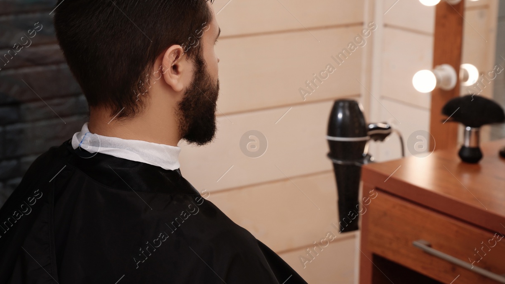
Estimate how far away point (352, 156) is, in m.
2.191
